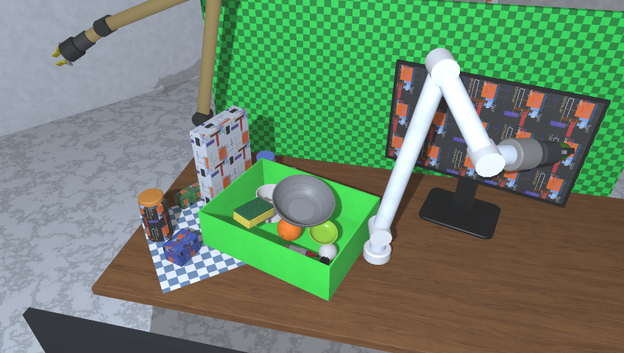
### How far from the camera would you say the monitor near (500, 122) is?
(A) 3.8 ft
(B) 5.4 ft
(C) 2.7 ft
(A) 3.8 ft

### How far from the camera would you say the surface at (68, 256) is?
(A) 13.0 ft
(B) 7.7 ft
(B) 7.7 ft

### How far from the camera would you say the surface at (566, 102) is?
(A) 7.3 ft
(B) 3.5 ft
(B) 3.5 ft

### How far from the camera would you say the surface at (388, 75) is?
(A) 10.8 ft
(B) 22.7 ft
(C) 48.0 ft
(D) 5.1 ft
(D) 5.1 ft

